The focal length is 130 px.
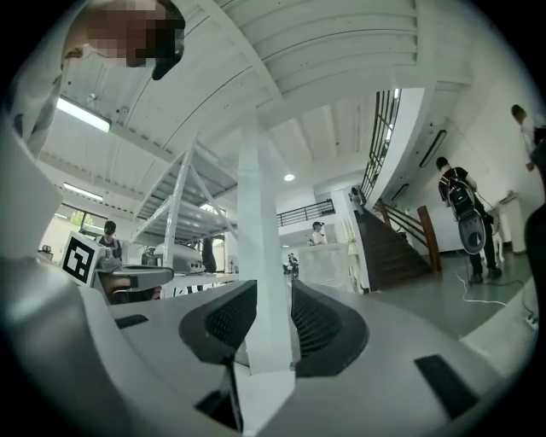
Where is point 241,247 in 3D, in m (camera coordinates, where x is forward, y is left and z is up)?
(0.838, 0.208, -0.209)

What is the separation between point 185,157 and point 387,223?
4966 millimetres

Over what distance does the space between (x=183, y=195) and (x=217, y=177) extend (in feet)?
1.610

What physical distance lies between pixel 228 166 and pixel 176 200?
1.942 ft

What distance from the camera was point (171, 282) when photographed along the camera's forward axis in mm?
456

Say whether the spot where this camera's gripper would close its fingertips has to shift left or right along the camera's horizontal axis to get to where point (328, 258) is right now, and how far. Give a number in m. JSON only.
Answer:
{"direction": "right", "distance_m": 0.462}

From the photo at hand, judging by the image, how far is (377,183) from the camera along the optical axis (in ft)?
10.858

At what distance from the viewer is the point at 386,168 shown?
253.0 cm

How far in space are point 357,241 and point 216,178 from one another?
2.444 m

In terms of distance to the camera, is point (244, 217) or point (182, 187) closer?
point (182, 187)

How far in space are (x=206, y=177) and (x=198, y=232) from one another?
539mm

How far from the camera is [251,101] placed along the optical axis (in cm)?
125.1

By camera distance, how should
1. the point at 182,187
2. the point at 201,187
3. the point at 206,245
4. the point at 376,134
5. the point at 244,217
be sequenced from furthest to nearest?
the point at 376,134 → the point at 206,245 → the point at 244,217 → the point at 201,187 → the point at 182,187

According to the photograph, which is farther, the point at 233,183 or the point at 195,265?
the point at 233,183

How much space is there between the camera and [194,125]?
1406mm

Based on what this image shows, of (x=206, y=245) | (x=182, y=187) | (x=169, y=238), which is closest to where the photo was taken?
(x=169, y=238)

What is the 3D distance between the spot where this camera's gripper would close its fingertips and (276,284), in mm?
776

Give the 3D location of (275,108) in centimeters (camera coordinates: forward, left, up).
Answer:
(121.8, -3.5, 123.3)

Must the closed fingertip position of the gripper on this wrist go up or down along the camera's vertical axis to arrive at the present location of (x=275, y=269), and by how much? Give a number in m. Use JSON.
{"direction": "down", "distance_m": 0.292}

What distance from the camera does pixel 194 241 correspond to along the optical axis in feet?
4.402

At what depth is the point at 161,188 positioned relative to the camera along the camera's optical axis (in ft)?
3.412

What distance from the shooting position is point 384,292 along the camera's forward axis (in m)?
1.592

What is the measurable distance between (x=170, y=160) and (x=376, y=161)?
16.910 feet

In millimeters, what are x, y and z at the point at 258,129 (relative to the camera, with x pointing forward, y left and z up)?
(1203, 148, 923)

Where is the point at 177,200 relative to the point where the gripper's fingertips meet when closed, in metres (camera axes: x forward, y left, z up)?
(0.456, 0.473, 0.137)

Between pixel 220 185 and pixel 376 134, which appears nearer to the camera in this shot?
pixel 220 185

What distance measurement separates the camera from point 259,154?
1.052 m
